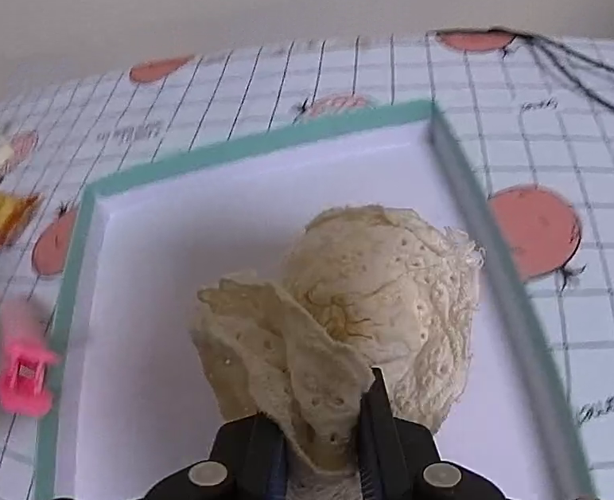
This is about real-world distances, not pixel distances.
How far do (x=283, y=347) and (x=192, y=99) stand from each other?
33.7 centimetres

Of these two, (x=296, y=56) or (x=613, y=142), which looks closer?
(x=613, y=142)

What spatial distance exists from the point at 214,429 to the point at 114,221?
0.542 feet

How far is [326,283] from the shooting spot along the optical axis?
11.3cm

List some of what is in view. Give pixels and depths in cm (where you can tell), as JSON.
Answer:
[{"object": "lace roll", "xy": [372, 312]}, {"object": "empty box", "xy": [180, 248], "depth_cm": 28.6}]

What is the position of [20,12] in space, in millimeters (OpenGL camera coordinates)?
(-351, 289, -471)

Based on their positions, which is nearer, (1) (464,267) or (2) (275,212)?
(1) (464,267)

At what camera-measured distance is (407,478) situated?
7.5 centimetres

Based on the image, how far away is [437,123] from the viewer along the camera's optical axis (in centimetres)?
27.9

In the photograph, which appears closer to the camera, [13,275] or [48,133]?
[13,275]

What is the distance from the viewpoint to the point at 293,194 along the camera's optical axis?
0.963 ft

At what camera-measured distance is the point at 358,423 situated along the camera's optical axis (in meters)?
0.095

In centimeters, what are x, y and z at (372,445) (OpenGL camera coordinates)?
(1.2, -3.5, -8.3)

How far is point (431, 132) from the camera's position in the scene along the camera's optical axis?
29.5 centimetres

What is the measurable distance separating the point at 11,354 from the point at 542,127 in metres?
0.338

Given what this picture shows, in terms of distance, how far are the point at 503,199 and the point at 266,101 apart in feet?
0.647

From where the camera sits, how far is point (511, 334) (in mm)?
211

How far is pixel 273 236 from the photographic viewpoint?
0.277 meters
